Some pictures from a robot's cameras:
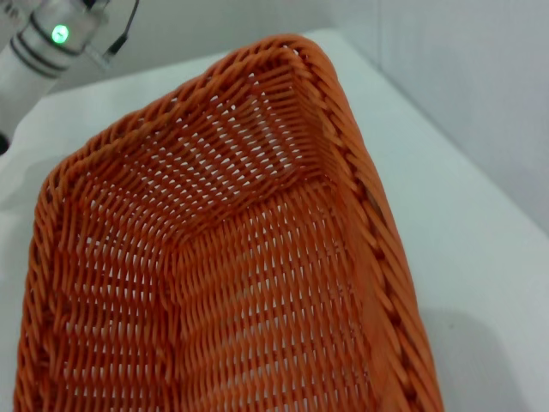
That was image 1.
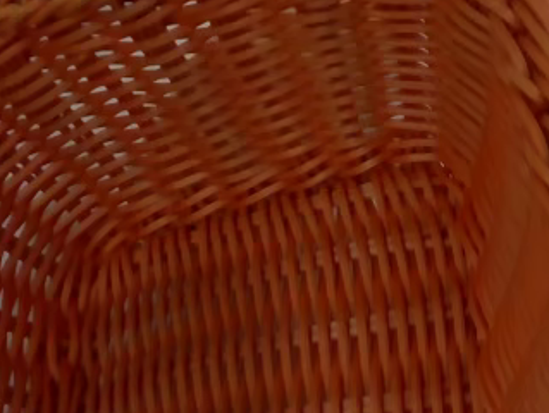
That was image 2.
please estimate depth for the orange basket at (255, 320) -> 35.3 cm
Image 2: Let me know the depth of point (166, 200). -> 37.4 cm
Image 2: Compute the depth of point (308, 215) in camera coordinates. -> 36.8 cm
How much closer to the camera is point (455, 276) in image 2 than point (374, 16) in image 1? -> 36.0 cm
